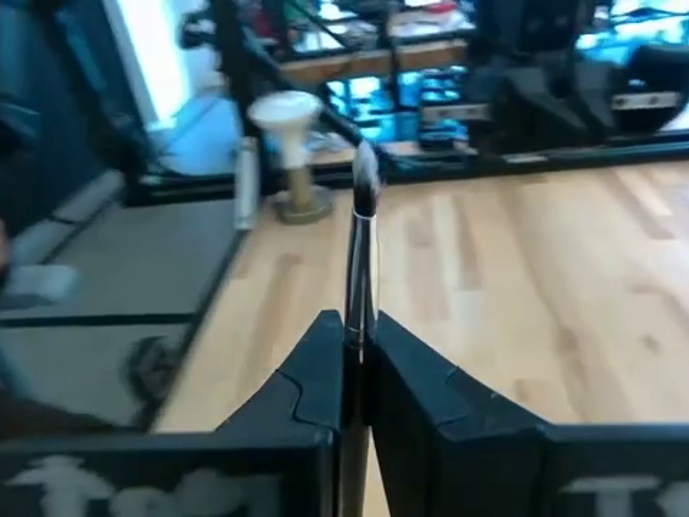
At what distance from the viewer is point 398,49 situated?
62.69 inches

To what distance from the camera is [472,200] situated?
2.272 ft

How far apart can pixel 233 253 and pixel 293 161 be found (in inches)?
6.27

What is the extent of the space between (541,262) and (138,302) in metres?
1.799

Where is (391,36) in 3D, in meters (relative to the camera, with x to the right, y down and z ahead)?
(0.163, -0.793, 1.673)

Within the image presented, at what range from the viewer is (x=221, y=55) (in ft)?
2.192

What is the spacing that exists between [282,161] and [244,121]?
0.100m

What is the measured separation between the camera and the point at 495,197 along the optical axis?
0.692 m

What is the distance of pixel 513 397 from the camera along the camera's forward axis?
40.5 centimetres

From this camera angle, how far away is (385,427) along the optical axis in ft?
0.277

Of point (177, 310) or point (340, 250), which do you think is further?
point (177, 310)

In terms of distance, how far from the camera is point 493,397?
69 mm

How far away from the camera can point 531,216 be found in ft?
2.093

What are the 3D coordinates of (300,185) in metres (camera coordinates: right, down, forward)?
(-0.067, -0.109, 0.698)

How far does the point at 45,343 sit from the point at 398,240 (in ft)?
5.718

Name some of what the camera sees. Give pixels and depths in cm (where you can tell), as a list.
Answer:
- white dome (287, 131): 64.0 cm
- thin makeup brush (358, 266)

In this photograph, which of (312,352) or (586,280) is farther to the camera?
(586,280)

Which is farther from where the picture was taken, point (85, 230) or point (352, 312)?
point (85, 230)
